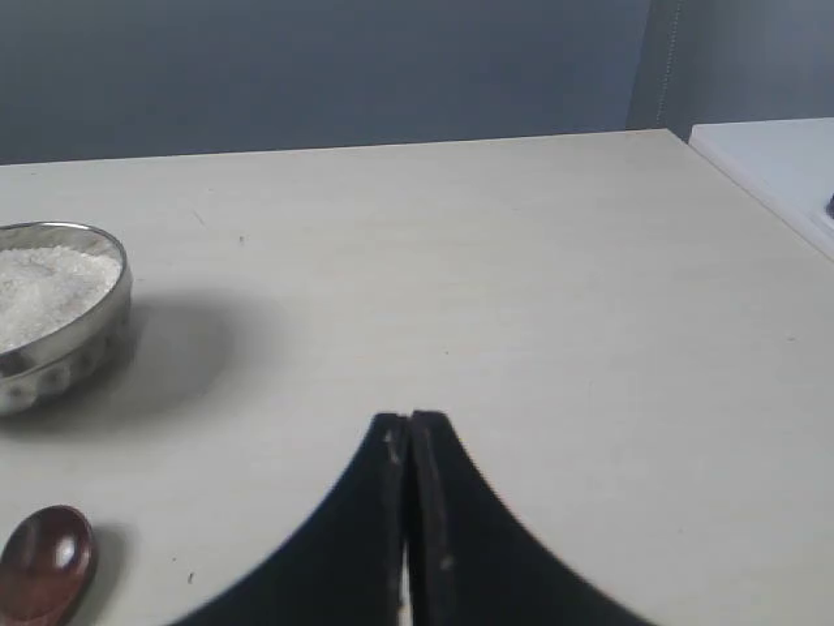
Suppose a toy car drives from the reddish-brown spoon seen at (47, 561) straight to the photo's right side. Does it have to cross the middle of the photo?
Yes.
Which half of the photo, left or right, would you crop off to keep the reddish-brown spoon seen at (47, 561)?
Right.
